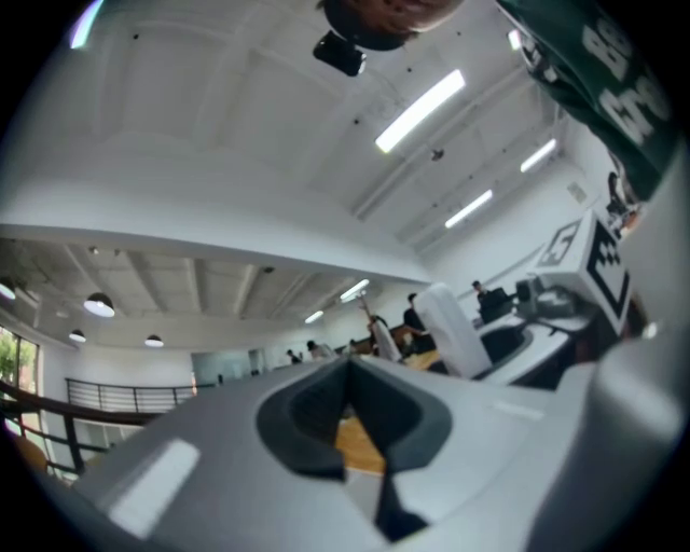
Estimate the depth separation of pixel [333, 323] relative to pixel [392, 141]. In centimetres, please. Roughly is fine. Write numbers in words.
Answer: four hundred sixty-seven centimetres
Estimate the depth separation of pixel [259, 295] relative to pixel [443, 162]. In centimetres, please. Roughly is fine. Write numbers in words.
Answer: two hundred twenty-four centimetres
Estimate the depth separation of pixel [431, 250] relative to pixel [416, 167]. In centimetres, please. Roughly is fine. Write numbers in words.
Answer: two hundred thirty-six centimetres
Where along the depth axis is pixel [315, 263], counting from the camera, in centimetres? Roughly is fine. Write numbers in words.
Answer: one hundred eighty centimetres
